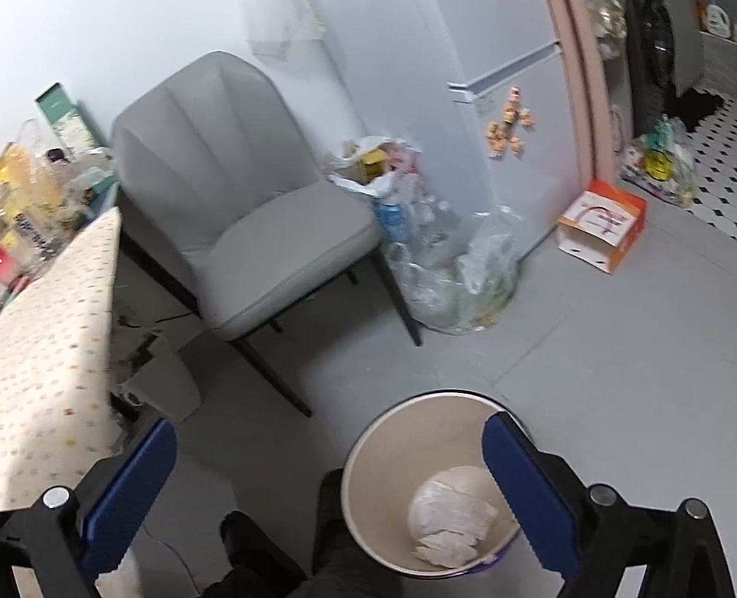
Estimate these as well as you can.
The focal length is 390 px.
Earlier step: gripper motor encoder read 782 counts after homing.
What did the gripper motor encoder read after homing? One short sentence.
It read 782 counts after homing.
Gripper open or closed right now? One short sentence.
The gripper is open.
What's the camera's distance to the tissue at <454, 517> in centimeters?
Approximately 56.3 centimeters.
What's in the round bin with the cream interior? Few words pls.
crumpled white tissue or paper
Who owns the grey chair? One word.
Unknown
